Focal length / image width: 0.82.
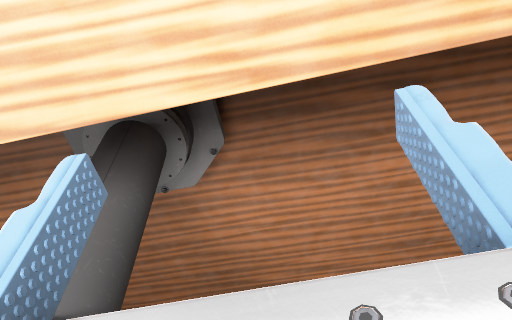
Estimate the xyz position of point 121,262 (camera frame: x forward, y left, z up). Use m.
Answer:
(0.756, 0.240, -0.183)

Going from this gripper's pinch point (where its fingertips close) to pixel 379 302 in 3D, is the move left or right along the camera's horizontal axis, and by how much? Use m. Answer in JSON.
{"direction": "right", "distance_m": 0.024}

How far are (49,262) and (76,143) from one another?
1.219 metres

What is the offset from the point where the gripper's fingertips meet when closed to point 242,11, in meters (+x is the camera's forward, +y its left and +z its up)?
(0.221, 0.006, 0.126)

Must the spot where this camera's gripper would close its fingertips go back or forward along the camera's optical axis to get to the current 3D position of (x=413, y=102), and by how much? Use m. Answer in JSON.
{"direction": "back", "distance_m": 0.022}

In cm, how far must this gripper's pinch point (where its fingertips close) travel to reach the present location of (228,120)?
111.8

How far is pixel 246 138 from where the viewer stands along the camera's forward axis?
1.299 m

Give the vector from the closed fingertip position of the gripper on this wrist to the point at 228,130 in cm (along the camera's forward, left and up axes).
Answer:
(112.9, 7.8, 8.4)

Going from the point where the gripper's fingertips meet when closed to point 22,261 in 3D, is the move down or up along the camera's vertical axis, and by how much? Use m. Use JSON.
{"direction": "down", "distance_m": 0.032}

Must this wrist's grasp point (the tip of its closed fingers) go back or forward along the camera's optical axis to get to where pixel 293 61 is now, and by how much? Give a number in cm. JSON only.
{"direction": "forward", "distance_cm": 24.7}

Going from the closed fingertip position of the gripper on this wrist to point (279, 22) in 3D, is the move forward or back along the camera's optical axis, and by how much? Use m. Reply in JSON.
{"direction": "forward", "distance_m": 0.227}

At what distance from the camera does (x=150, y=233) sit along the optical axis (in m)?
1.503

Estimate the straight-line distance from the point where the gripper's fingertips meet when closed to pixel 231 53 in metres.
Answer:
0.260

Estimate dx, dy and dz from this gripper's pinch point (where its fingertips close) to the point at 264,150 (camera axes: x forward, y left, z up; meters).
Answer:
(1.170, -0.032, 0.024)

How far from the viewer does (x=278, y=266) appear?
160.7 cm

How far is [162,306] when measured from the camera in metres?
0.070

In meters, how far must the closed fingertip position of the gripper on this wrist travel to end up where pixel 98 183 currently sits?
0.055

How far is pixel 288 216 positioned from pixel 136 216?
2.340 feet

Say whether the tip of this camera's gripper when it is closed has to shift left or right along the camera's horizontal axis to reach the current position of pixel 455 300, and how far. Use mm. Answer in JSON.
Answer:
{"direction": "right", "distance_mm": 34}

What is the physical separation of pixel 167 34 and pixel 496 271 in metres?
0.367
